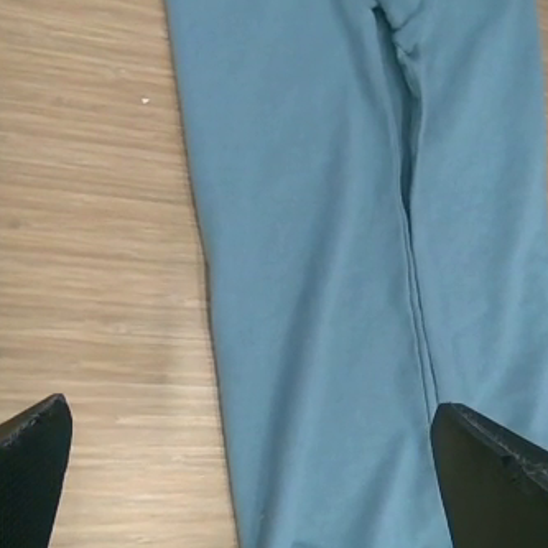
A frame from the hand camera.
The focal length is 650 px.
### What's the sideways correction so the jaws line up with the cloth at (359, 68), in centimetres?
Close to 6.0 cm right.

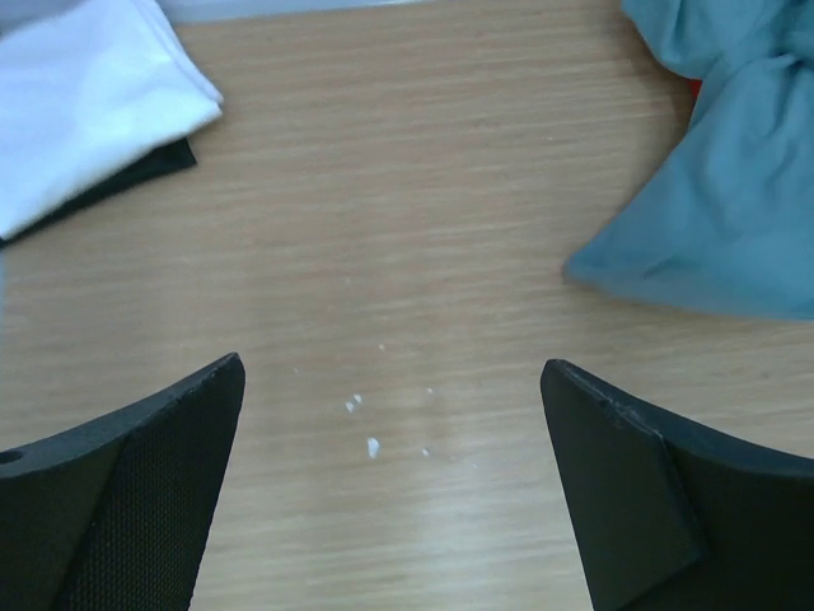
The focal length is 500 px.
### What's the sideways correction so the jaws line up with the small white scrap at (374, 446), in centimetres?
Close to 2.6 cm left.

